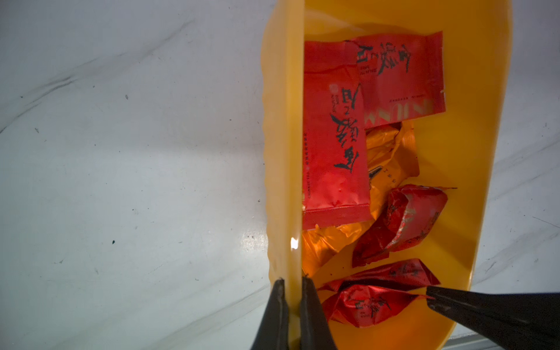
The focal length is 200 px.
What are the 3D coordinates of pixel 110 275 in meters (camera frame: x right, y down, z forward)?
(-0.161, 0.089, 0.182)

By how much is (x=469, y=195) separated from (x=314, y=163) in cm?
14.4

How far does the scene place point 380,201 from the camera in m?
0.17

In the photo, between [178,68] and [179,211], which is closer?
[178,68]

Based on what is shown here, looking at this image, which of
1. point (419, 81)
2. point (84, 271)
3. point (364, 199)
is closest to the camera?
point (364, 199)

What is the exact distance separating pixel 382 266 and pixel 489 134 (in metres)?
0.13

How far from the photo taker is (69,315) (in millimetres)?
181

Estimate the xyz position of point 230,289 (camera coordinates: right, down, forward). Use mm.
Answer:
(-55, 116, 208)

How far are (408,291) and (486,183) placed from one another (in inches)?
4.07

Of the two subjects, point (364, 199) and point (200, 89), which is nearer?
point (364, 199)

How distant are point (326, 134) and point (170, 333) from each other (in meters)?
0.24

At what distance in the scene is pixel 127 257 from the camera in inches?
7.16

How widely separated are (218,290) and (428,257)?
0.21 meters

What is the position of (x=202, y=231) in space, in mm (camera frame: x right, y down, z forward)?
(-78, 53, 191)

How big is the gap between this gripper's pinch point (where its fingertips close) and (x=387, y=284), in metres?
0.11

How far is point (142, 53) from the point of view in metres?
0.16

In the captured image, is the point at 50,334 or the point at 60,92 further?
the point at 50,334

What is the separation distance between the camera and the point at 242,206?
194 millimetres

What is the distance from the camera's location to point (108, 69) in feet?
0.50

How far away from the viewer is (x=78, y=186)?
6.46 inches

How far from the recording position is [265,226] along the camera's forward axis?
20.2 centimetres

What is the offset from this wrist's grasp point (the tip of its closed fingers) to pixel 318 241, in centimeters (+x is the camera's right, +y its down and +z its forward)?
(3.2, 0.6, 7.6)

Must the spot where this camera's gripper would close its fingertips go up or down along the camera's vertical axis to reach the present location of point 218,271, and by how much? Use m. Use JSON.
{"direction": "down", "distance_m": 0.044}

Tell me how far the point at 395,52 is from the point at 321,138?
0.310ft

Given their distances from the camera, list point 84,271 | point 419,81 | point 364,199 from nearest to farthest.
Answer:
point 364,199 < point 419,81 < point 84,271

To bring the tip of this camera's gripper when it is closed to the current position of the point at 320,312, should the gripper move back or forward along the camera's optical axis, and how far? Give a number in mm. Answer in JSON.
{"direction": "back", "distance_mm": 30}

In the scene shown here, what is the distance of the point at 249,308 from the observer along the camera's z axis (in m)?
0.22
